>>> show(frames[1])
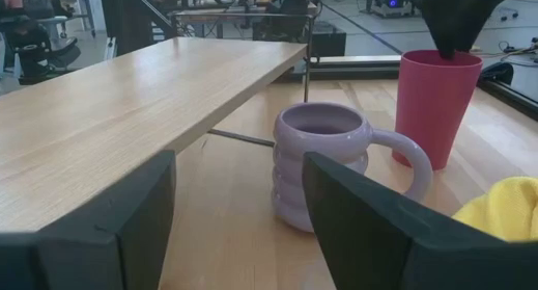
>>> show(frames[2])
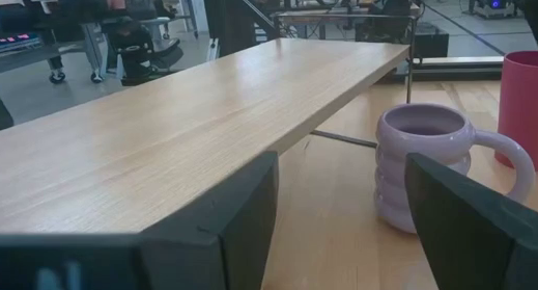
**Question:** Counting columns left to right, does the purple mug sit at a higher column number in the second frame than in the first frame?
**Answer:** yes

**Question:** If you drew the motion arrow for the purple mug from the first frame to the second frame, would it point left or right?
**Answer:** right

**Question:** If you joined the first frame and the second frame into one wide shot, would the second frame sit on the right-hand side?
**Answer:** no

